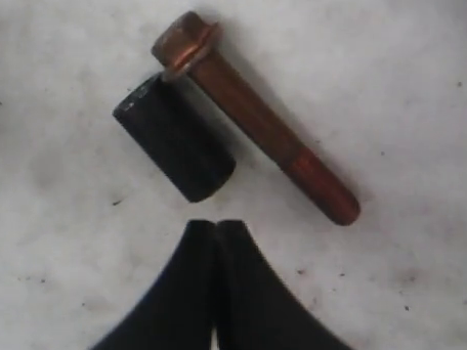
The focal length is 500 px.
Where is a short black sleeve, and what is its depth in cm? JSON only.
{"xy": [176, 139], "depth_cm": 13.6}
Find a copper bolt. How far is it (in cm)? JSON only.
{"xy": [248, 119], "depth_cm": 13.2}
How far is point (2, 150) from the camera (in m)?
0.169
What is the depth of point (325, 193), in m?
0.143
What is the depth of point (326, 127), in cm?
14.2
